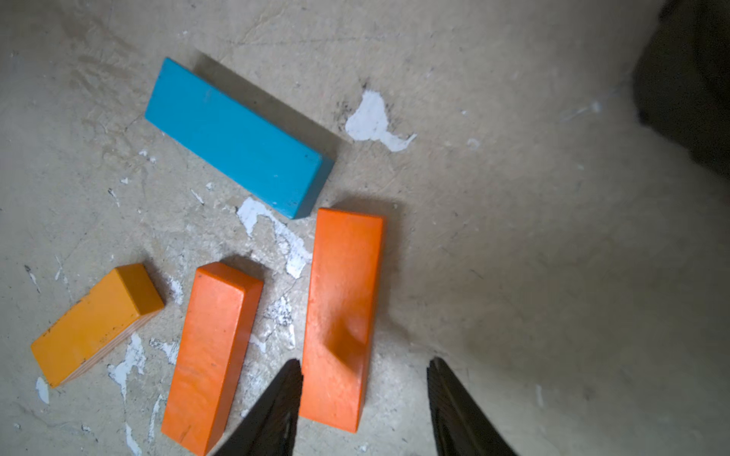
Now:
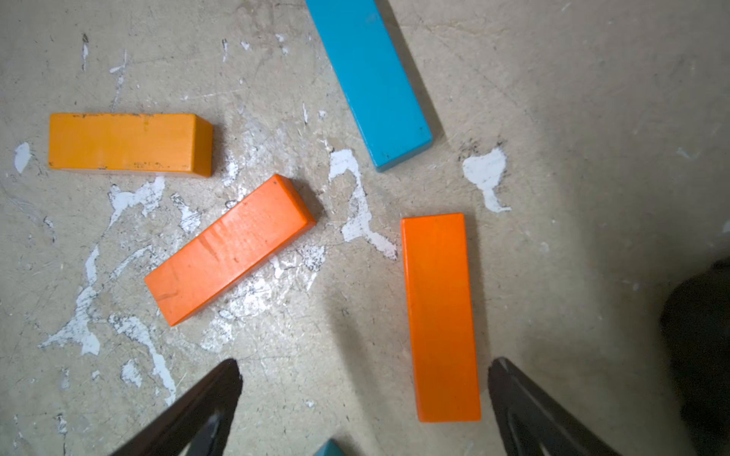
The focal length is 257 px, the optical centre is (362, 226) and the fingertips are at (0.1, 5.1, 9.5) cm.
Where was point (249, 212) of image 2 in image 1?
[198, 315]
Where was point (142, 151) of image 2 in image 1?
[99, 326]
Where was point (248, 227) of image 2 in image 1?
[204, 329]
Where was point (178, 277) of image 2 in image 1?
[183, 411]
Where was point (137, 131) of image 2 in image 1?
[87, 313]
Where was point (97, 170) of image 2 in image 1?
[86, 363]
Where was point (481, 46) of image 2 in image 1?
[291, 17]
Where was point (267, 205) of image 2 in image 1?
[207, 299]
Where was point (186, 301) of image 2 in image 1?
[201, 427]
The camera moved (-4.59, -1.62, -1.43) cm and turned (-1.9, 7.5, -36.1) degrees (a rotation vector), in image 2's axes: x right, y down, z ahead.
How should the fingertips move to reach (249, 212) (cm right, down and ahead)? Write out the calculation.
In image 1: (198, 315)
Lens distortion: small
Without the rotation = (198, 315) rotated by (1.9, -7.5, 36.1) degrees = (127, 179)
Parallax in x = 127 − 249 = -122 px
Pixels from centre = 127 − 362 = -235 px
Depth = (focal length × move right − pixels from centre × move ahead) ÷ parallax = (257 × (-4.59) − (-235) × (-1.43)) ÷ (-122) = (-1179.63 − 336.05) ÷ (-122) = -1515.68 ÷ (-122) = 12.4 cm
Right of the camera = (x − centre x) × depth ÷ focal length = (249 − 362) × 12.4 ÷ 257 = -5.5 cm
Down from the camera = (y − centre y) × depth ÷ focal length = (212 − 226) × 12.4 ÷ 257 = -0.7 cm
Offset = (right, down, depth) − fingertips = (-5.5, -0.7, 12.4) − (0.1, 5.1, 9.5) = (-5.6, -5.8, 2.9) cm
Between the fingers? no
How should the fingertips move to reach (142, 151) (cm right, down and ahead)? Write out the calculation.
In image 1: (99, 326)
Lens distortion: small
Without the rotation = (99, 326) rotated by (1.9, -7.5, 36.1) degrees = (12, 119)
Parallax in x = 12 − 142 = -130 px
Pixels from centre = 12 − 362 = -350 px
Depth = (focal length × move right − pixels from centre × move ahead) ÷ parallax = (257 × (-4.59) − (-350) × (-1.43)) ÷ (-130) = (-1179.63 − 500.5) ÷ (-130) = -1680.13 ÷ (-130) = 12.9 cm
Right of the camera ≈ -11.1 cm
Down from the camera ≈ -3.6 cm
Offset = (right, down, depth) − fingertips = (-11.1, -3.6, 12.9) − (0.1, 5.1, 9.5) = (-11.2, -8.7, 3.4) cm
Between the fingers? no
